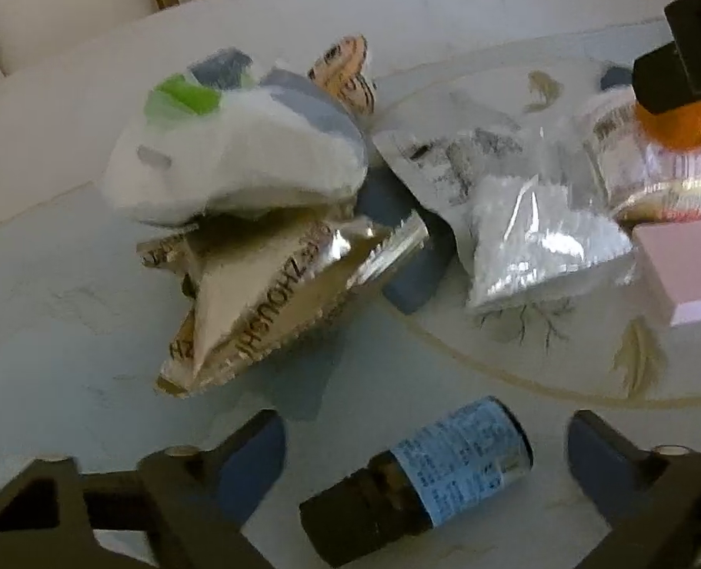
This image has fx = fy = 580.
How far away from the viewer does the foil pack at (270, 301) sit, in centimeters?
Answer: 14 cm
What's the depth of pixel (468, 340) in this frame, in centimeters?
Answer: 18 cm
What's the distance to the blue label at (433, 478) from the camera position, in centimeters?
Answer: 13 cm
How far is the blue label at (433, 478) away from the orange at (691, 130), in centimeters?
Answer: 17 cm
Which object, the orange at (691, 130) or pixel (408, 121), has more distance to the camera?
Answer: pixel (408, 121)
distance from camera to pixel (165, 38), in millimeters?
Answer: 421 mm
